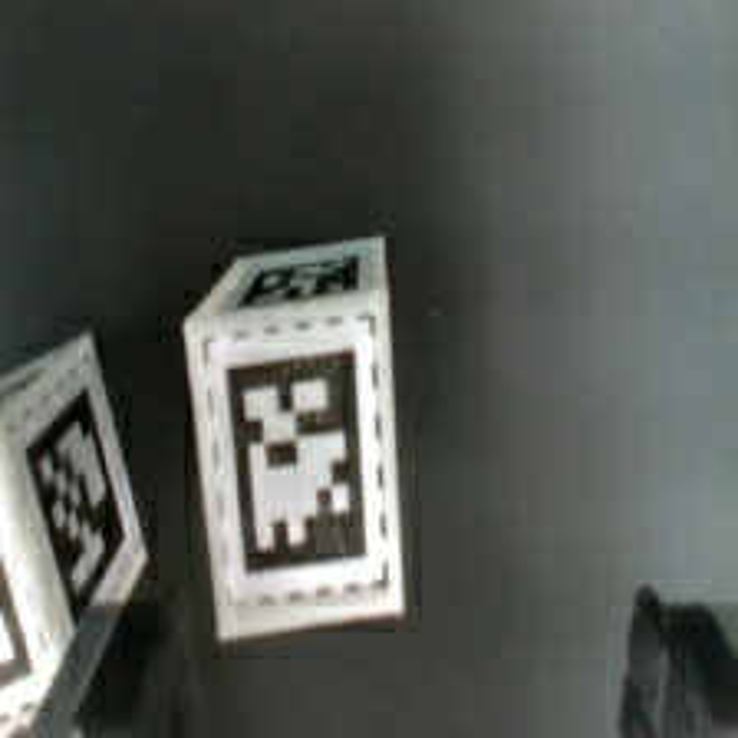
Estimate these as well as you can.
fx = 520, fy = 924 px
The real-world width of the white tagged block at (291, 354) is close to 3 centimeters.
